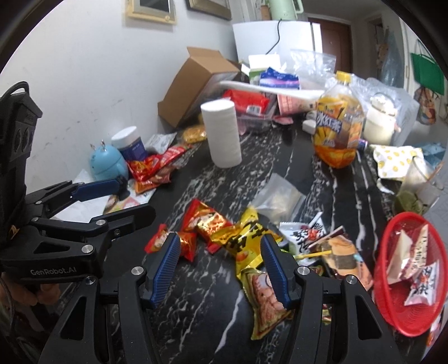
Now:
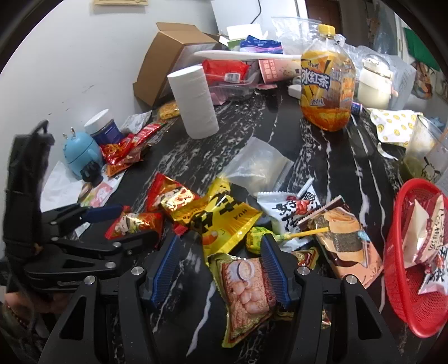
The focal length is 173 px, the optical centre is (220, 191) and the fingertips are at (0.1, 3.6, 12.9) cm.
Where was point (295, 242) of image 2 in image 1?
[305, 261]
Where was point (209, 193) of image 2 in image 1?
[241, 220]
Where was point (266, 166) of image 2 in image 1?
[286, 201]
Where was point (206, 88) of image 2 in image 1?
[235, 124]
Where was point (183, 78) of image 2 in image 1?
[217, 113]
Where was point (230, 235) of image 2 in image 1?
[256, 254]
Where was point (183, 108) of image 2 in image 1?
[213, 139]
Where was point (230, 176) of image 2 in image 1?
[258, 207]
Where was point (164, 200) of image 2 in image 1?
[201, 223]
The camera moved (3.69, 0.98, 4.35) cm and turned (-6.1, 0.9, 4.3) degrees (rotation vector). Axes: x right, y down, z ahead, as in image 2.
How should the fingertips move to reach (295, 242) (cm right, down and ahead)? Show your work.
In image 1: (305, 261)
Lens distortion: too large to triangulate
Estimated depth ≈ 15.1 cm
Right of the camera ≈ 7.3 cm
Down from the camera ≈ 5.0 cm
Offset = (right, down, depth) - fingertips = (7.3, 5.0, 15.1) - (0.1, 3.6, 12.9) = (7.2, 1.4, 2.2) cm
Between the fingers? no
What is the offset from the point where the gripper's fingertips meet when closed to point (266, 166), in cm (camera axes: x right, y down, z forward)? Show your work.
In image 1: (286, 201)
Lens distortion: too large to triangulate
Estimated depth ≈ 18.2 cm
Right of the camera ≈ 5.0 cm
Down from the camera ≈ -2.7 cm
Offset = (right, down, depth) - fingertips = (5.0, -2.7, 18.2) - (0.1, 3.6, 12.9) = (4.9, -6.3, 5.3) cm
Between the fingers? no
